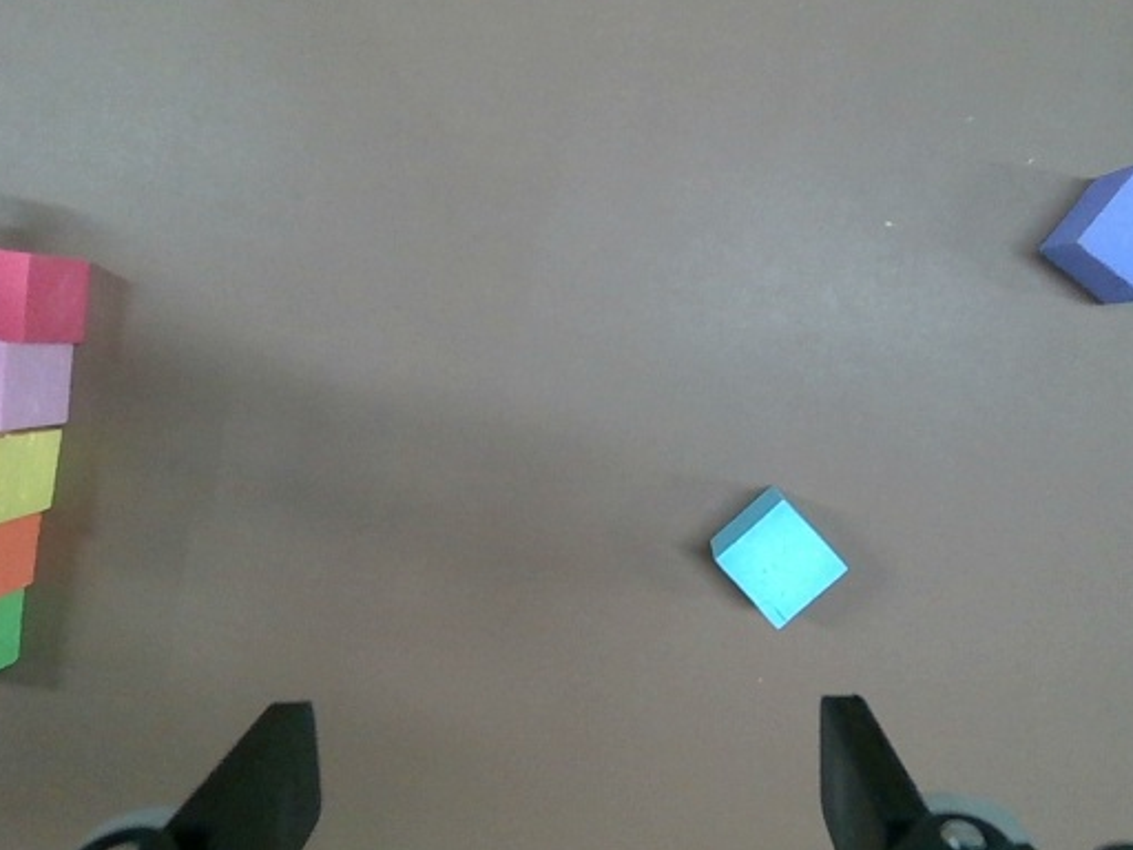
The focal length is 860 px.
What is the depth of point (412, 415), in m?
0.604
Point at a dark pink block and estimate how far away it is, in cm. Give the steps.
Position in the image: (9, 295)
Opposite edges: (5, 339), (16, 253)
Span in the image = √((16 - 5)² + (339 - 253)²) = 87 px
Real span ≈ 5.5 cm
Depth = focal length × real span / span in the image = 860 × 5.5 / 87 = 54.4 cm
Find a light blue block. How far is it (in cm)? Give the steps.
Position in the image: (777, 558)
Opposite edges: (741, 589), (811, 525)
Span in the image = √((811 - 741)² + (589 - 525)²) = 95 px
Real span ≈ 6.0 cm
Depth = focal length × real span / span in the image = 860 × 6.0 / 95 = 54.3 cm
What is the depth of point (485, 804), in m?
0.620
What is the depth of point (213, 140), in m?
0.597
